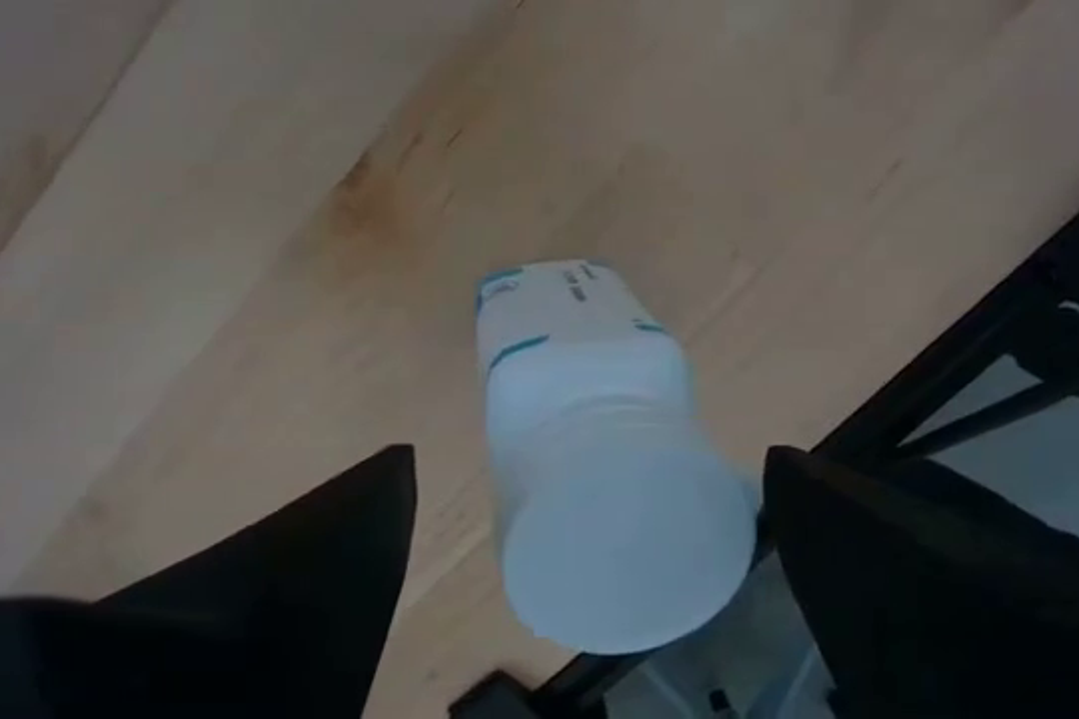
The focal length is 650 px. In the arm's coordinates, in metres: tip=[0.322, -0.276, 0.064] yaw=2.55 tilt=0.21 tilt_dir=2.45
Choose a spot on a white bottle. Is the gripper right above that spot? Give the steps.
White bottle: at (594, 470)
Where the gripper would land: (597, 478)
Gap right in the picture ≈ -0.005 m
Gap up in the picture ≈ 0.010 m
Picture right, in the arm's axes = (cos(yaw), sin(yaw)) = (cos(2.55), sin(2.55)) = (-0.830, 0.558)
Picture up, in the arm's axes = (-sin(yaw), cos(yaw)) = (-0.558, -0.830)
Move = gap right × picture right + gap up × picture up = -0.005 × (-0.830, 0.558) + 0.010 × (-0.558, -0.830) = (-0.001, -0.011) m
New position = tip + move = (0.322, -0.276) + (-0.001, -0.011) = (0.321, -0.287) m
Distance to move = √((-0.001)² + (-0.011)²) = 0.011 m
Lined up (within 0.02 m)? 0.011 < 0.02, so yes
